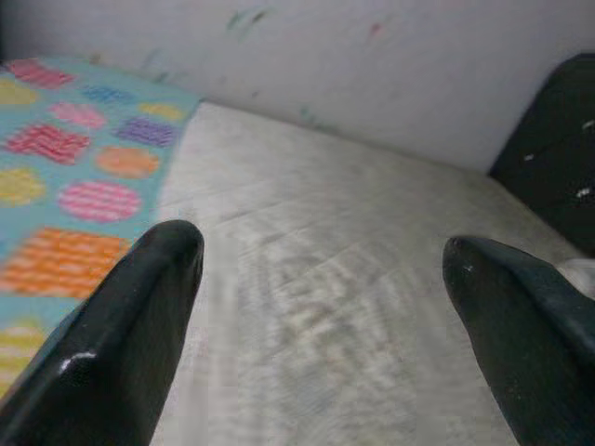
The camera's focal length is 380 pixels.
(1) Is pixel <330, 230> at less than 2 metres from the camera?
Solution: Yes.
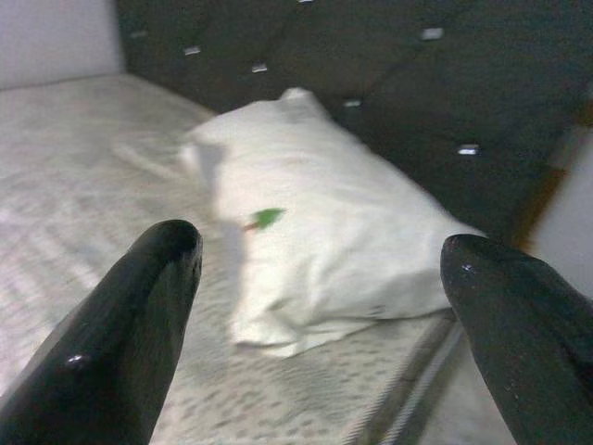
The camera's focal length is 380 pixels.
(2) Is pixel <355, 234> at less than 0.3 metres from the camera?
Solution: No.
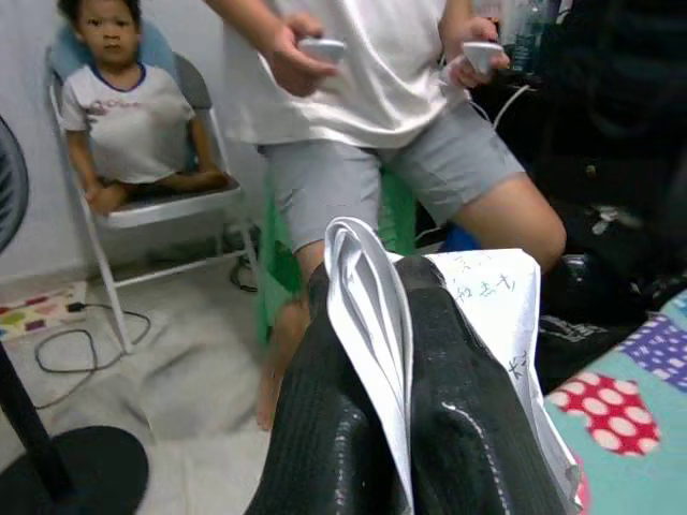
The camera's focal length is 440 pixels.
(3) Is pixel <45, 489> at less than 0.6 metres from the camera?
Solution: No.
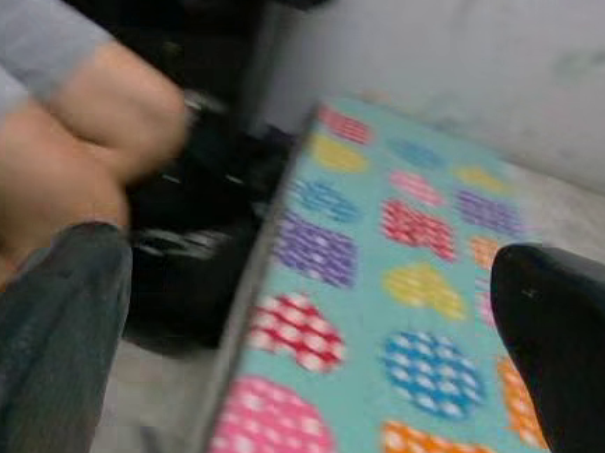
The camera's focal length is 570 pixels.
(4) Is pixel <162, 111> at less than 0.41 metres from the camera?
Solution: No.
